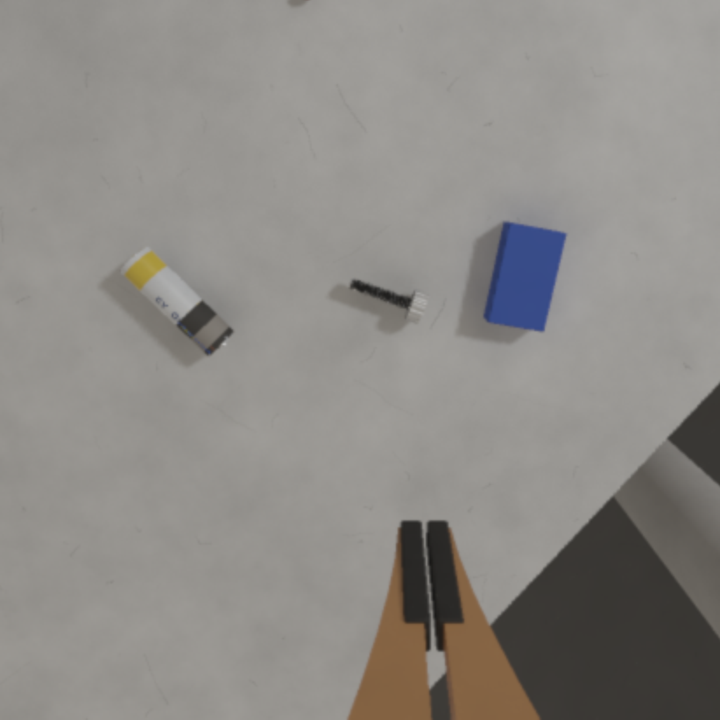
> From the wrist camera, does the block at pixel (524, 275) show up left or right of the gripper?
Looks like right.
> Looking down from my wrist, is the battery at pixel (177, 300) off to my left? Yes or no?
yes
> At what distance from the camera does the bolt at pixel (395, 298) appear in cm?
Somewhere near 38.2 cm.
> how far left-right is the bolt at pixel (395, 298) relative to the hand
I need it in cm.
Best guess: 0.5 cm to the left.
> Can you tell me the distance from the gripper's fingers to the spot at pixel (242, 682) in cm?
Distance is 34.9 cm.
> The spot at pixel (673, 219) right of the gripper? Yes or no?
yes
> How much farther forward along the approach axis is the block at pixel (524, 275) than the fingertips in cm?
Still 21.5 cm.
